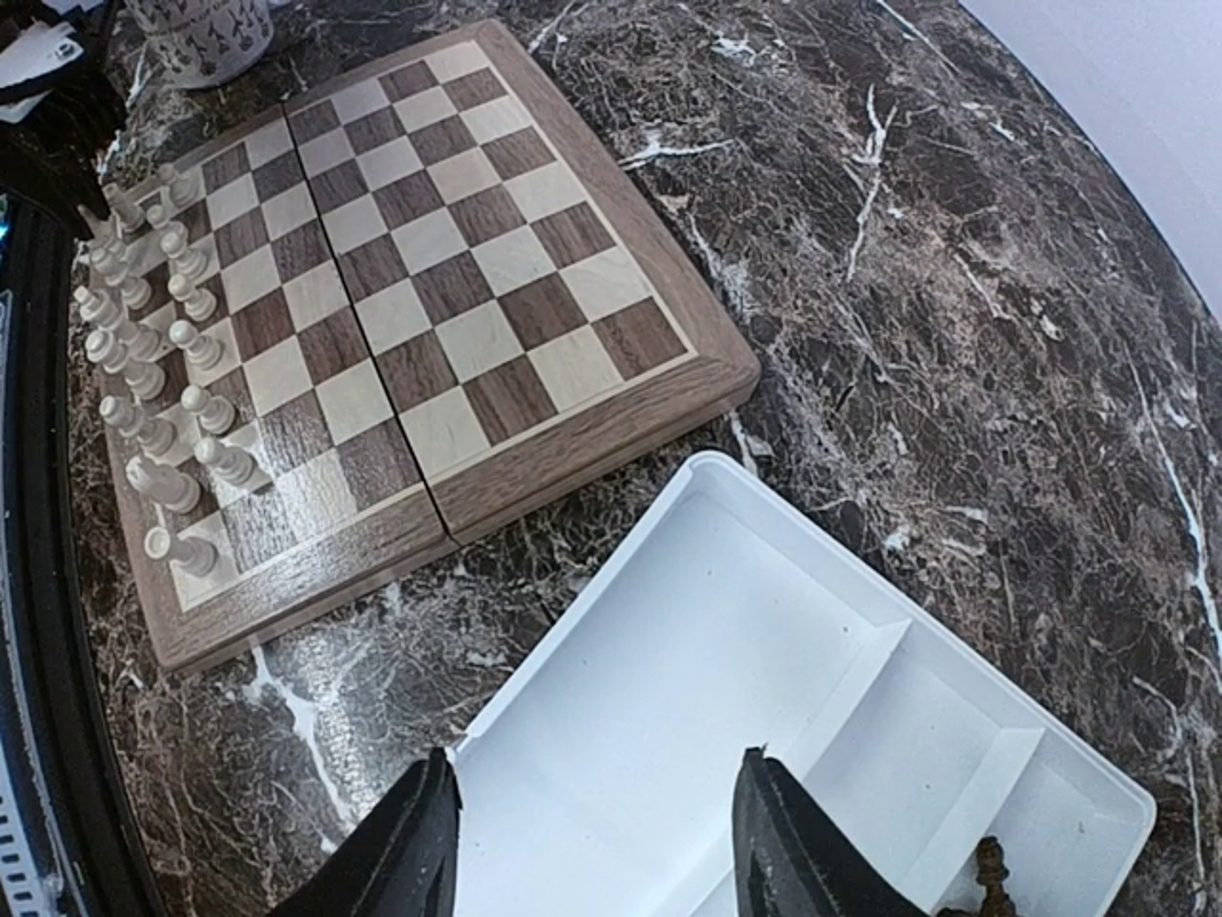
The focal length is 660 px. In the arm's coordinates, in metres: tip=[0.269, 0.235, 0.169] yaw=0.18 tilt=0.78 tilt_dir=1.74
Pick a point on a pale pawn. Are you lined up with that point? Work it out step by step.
Pale pawn: pixel (214, 411)
Spot straight below the gripper: (592, 722)
Gap right in the image ≈ -0.161 m
Gap up in the image ≈ 0.119 m
Image right, in the arm's axes = (cos(yaw), sin(yaw)) = (cos(0.18), sin(0.18)) = (0.984, 0.179)
Image up, in the arm's axes = (-sin(yaw), cos(yaw)) = (-0.179, 0.984)
Move = gap right × image right + gap up × image up = -0.161 × (0.984, 0.179) + 0.119 × (-0.179, 0.984) = (-0.180, 0.088) m
Goal = tip + move = (0.269, 0.235) + (-0.180, 0.088) = (0.089, 0.323) m
Distance to move = √((-0.180)² + 0.088²) = 0.200 m
Lined up (within 0.02 m)? 0.200 ≥ 0.02, so no
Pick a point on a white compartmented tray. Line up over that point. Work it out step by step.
White compartmented tray: pixel (732, 631)
Spot straight below the gripper: (592, 722)
Gap right in the image ≈ 0.055 m
Gap up in the image ≈ 0.036 m
Image right, in the arm's axes = (cos(yaw), sin(yaw)) = (cos(0.18), sin(0.18)) = (0.984, 0.179)
Image up, in the arm's axes = (-sin(yaw), cos(yaw)) = (-0.179, 0.984)
Move = gap right × image right + gap up × image up = 0.055 × (0.984, 0.179) + 0.036 × (-0.179, 0.984) = (0.048, 0.045) m
Goal = tip + move = (0.269, 0.235) + (0.048, 0.045) = (0.317, 0.280) m
Distance to move = √(0.048² + 0.045²) = 0.066 m
Lined up already (within 0.02 m)? 0.066 ≥ 0.02, so no
